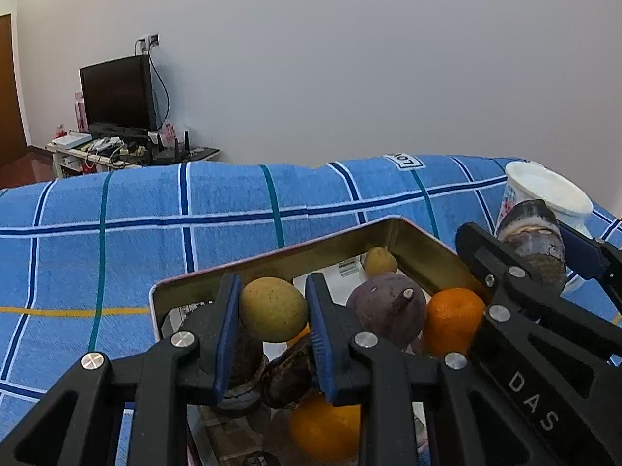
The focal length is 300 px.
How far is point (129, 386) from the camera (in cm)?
6.3
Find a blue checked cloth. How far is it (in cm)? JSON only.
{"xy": [71, 259], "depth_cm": 21.9}
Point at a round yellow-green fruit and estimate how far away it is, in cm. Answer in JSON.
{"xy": [272, 311], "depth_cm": 10.1}
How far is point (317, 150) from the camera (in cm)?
126.7
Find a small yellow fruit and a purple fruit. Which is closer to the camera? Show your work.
Small yellow fruit: at (381, 261), depth ~ 20.9 cm
Purple fruit: at (385, 303), depth ~ 14.7 cm
Comparison: 14.7 < 20.9
Closer to the camera: purple fruit
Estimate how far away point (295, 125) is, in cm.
127.4
